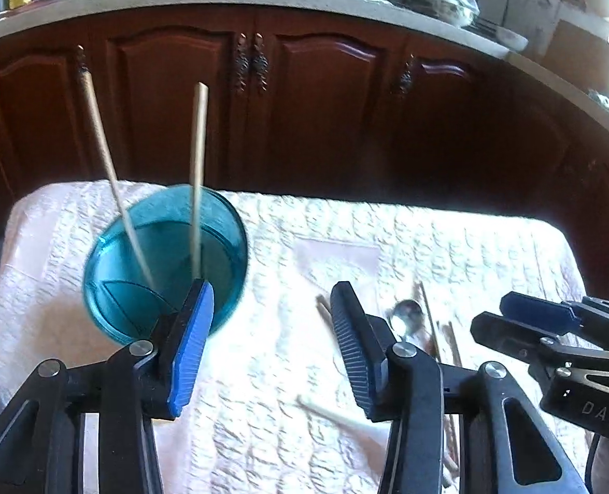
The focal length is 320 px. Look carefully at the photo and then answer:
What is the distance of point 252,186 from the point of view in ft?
3.032

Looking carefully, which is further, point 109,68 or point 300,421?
point 109,68

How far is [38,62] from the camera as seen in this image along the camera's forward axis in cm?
47.1

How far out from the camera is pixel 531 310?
0.162 metres

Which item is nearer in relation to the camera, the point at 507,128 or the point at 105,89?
the point at 105,89

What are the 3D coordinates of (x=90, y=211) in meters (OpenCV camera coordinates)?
(-0.250, -0.037, 0.313)

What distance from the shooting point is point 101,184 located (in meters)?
0.334

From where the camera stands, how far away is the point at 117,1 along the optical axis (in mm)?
438

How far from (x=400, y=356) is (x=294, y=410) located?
8.55 inches

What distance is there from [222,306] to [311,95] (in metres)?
0.699

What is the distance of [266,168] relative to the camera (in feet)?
2.903

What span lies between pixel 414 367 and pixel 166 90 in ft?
2.582

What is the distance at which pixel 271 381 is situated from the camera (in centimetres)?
27.5

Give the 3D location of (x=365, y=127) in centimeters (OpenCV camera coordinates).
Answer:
(17.8, -33.4, 85.1)

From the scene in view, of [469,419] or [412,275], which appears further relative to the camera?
[412,275]

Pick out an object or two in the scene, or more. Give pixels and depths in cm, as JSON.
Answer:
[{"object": "cup", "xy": [166, 264], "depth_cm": 23.7}]

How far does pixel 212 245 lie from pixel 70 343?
191 mm

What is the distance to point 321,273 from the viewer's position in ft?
1.184
